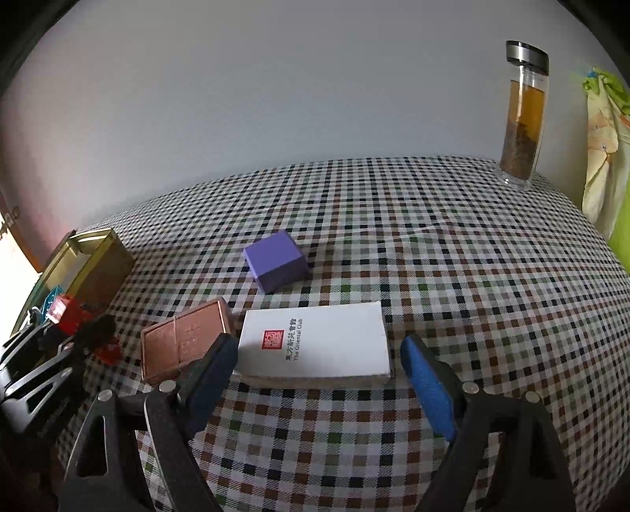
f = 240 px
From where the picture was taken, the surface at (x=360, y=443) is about 10cm away.
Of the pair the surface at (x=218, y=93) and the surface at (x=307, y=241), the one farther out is the surface at (x=218, y=93).
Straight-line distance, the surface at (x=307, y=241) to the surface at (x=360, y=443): 16cm.
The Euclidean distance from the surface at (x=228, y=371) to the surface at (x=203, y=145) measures 35cm.
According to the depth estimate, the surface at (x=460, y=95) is 23cm from the camera.
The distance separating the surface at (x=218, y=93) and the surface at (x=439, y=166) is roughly 33cm.
